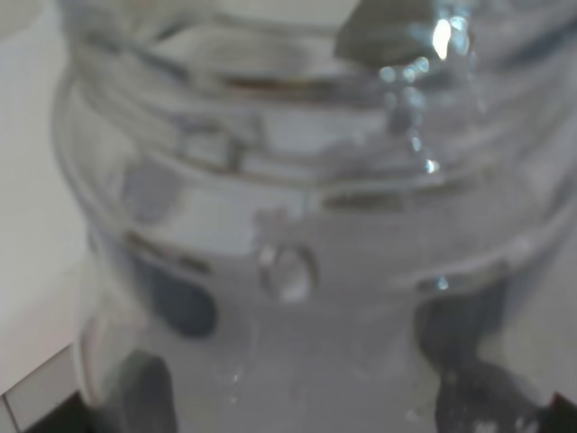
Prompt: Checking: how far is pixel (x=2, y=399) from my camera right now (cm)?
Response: ~46.3 centimeters

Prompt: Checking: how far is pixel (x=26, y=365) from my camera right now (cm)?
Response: ~46.4 centimeters

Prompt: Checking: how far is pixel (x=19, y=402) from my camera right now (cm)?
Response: ~46.0 centimeters

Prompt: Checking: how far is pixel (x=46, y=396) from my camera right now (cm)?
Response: ~45.9 centimeters

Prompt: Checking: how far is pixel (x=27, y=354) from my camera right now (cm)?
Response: ~46.6 centimeters

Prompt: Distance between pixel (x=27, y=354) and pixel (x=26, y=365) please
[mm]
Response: ~10 millimeters

